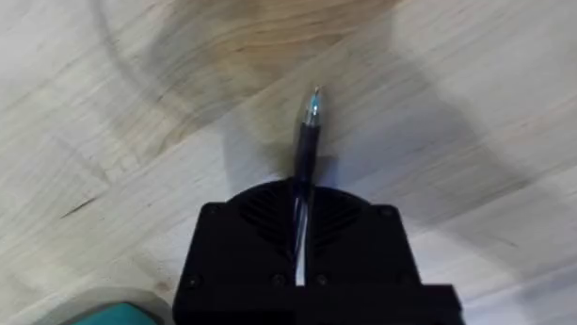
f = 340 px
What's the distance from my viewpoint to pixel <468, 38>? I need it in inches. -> 6.4 inches.
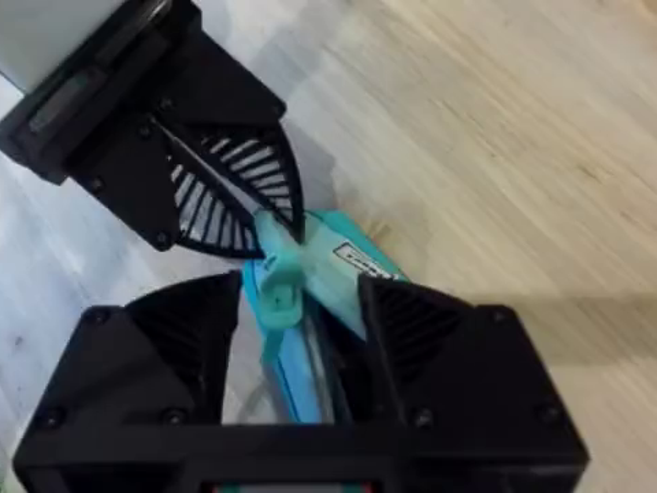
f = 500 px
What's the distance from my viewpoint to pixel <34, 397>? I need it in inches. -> 13.0 inches.
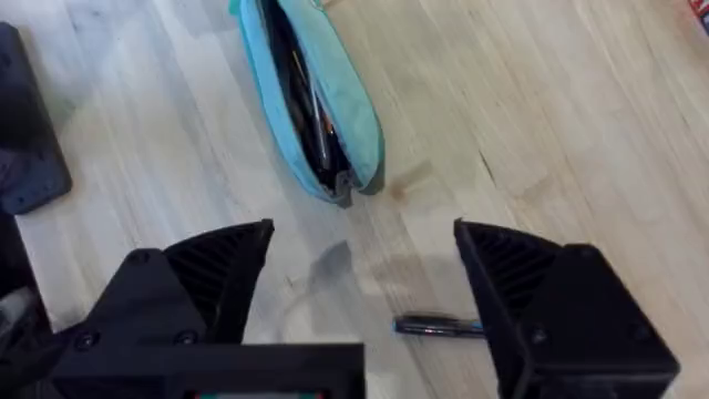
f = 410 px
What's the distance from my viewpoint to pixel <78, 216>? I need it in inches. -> 16.2 inches.
